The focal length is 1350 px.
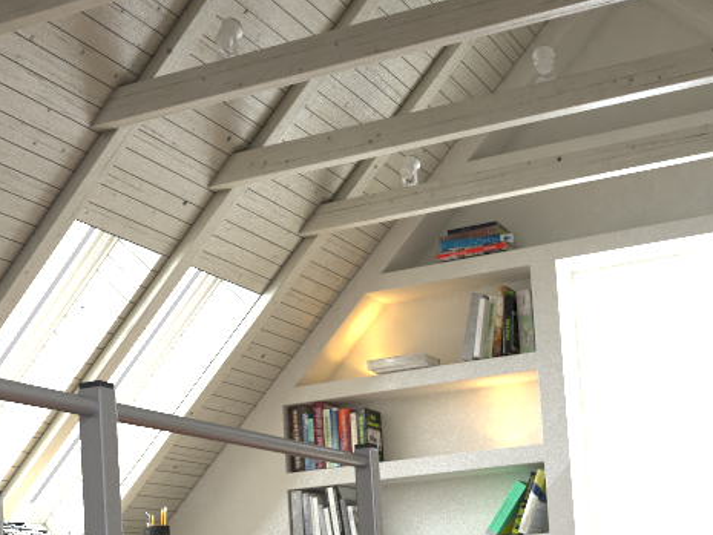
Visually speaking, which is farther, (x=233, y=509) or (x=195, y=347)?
(x=233, y=509)

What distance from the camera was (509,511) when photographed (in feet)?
15.8

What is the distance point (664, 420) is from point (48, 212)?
2.43 m

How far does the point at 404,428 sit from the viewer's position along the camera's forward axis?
524cm

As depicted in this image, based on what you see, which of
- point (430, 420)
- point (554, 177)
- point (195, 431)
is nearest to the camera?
point (195, 431)

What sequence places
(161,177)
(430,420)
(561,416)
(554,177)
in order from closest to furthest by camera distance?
(161,177)
(554,177)
(561,416)
(430,420)

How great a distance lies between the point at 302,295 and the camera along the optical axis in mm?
5046

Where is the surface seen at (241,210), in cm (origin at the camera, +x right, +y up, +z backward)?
(-37, 17, -444)

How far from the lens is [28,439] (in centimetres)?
435

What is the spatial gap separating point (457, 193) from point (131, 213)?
1.11 metres

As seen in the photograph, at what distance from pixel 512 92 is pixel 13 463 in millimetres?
1961

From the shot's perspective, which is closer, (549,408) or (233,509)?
(549,408)

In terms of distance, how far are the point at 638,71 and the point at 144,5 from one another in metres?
1.30

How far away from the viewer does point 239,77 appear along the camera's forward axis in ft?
11.6

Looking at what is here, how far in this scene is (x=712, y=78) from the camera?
3664 millimetres

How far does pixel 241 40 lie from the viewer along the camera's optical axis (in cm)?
395

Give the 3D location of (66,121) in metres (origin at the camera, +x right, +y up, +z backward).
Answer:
(-0.75, 0.37, -3.63)

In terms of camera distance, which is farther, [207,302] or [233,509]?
[233,509]

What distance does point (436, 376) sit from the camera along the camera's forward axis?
197 inches

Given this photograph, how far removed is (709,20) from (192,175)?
6.33 ft

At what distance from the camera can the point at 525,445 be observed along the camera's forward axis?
5020mm

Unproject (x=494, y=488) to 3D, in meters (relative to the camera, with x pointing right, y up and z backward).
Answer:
(0.52, -0.82, -5.03)

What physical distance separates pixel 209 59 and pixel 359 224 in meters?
1.00
